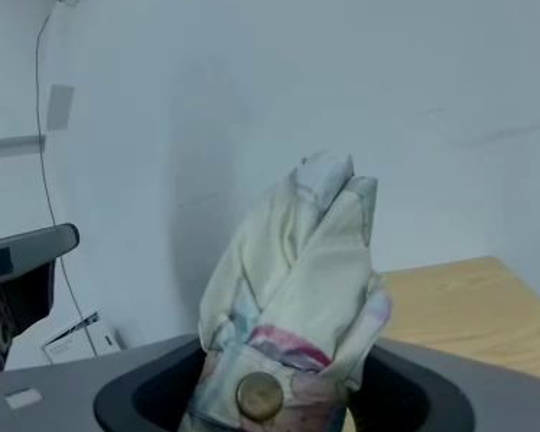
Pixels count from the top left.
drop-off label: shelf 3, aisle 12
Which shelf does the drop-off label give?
The label gives shelf 3.

Checking: how far is the spot at pixel x=415, y=340 from my camera right now?
23.1 centimetres.

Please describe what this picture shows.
A bunched-up, pale patterned cloth item with a round metal fastener is at the gripper in front of a plain light wall, with a light wooden surface to the right.

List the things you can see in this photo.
Folded cloth, gripper, wooden surface, wall, cable

how far away is the brass snap located at x=257, y=398 from the camera in this shot
5.9 centimetres.

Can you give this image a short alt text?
Patterned cloth at a robot gripper

Depth comparison between the spot at pixel x=199, y=249 and the spot at pixel x=153, y=268: which is farther?
The spot at pixel x=153, y=268.

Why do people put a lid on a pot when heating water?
A lid keeps the heat in, so the water boils sooner.

